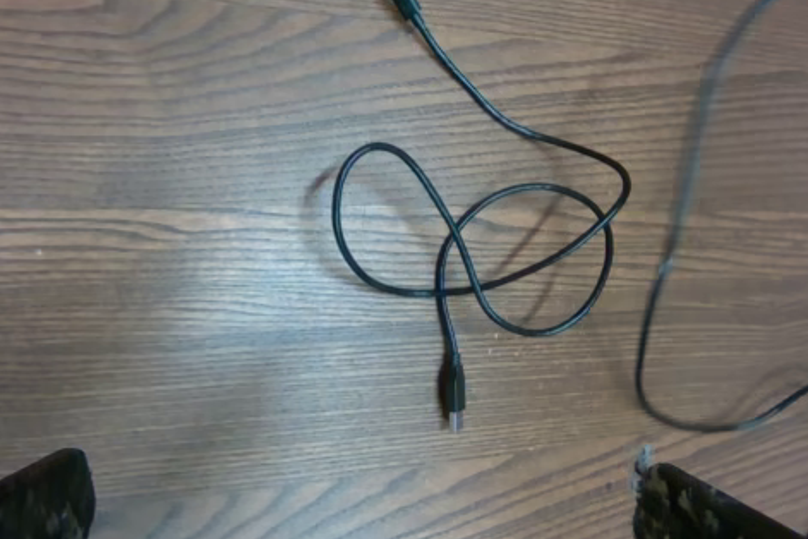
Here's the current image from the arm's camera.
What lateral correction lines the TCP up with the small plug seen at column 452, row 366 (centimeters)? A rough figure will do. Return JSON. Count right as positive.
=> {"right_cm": 5}
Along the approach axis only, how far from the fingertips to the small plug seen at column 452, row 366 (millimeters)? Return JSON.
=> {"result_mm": 226}
